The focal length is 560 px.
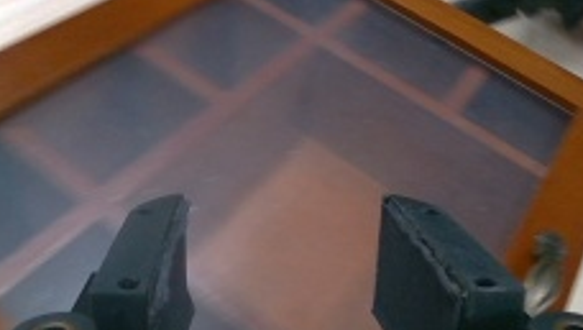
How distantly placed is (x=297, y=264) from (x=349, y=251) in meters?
0.023

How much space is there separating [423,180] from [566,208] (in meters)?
0.061

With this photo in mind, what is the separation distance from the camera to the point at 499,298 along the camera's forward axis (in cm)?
7.4

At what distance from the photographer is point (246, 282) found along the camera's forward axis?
0.642 ft

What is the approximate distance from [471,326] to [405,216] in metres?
0.026

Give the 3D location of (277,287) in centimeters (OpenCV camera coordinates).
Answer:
(-0.5, 4.4, 19.8)

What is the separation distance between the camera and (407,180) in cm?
25.1

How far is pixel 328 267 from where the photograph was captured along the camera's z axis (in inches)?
8.30

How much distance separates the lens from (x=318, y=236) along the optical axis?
219 mm

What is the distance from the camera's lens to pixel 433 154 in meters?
0.264

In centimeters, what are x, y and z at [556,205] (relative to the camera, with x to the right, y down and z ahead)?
(11.3, 1.8, 25.2)

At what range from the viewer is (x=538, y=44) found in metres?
0.406

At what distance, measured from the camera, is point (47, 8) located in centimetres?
29.6
